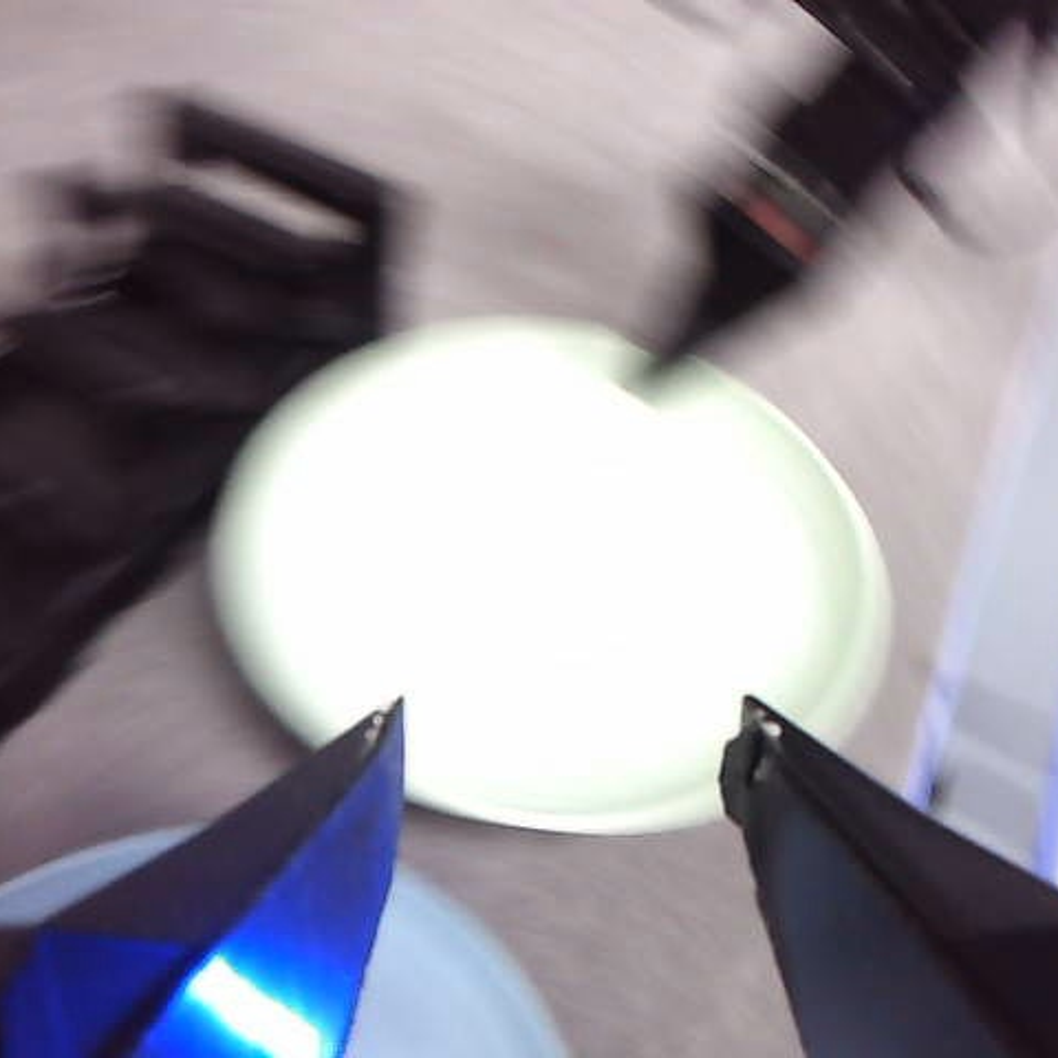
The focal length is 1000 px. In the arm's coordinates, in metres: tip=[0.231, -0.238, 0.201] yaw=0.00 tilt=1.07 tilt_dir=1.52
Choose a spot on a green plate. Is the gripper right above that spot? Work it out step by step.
Green plate: at (558, 576)
Spot straight below the gripper: below the picture
Gap right in the picture: about 0.011 m
Gap up in the picture: about 0.172 m
Picture right, in the arm's axes = (cos(yaw), sin(yaw)) = (cos(0.00), sin(0.00)) = (1.000, 0.000)
Picture up, in the arm's axes = (-sin(yaw), cos(yaw)) = (0.000, 1.000)
Move = gap right * picture right + gap up * picture up = 0.011 * (1.000, 0.000) + 0.172 * (0.000, 1.000) = (0.011, 0.172) m
Goal = tip + move = (0.231, -0.238) + (0.011, 0.172) = (0.242, -0.066) m
Length of the move = sqrt(0.011^2 + 0.172^2) = 0.172 m
Lined up (within 0.02 m)? 0.172 >= 0.02, so no
